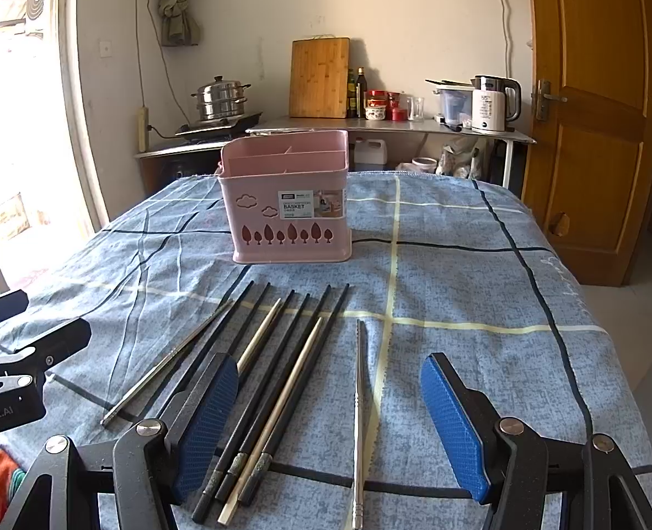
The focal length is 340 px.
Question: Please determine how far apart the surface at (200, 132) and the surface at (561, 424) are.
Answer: About 1.616 meters.

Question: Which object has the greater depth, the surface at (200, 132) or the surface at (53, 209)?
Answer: the surface at (53, 209)

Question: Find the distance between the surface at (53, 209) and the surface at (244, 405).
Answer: The distance is about 3.428 meters.

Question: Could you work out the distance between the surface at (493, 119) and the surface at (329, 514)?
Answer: Just about 1.371 meters.

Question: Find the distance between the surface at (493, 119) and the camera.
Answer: Roughly 1.127 meters.

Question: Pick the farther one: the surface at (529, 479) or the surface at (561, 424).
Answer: The surface at (561, 424) is more distant.

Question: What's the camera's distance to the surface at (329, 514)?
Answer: Approximately 0.156 meters.

